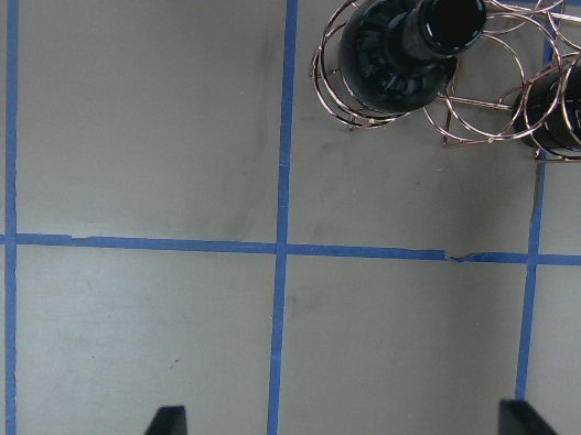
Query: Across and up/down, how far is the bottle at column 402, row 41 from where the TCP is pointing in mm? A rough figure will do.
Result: 38 mm right, 141 mm up
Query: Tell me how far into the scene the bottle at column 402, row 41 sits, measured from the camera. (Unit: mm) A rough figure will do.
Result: about 250 mm
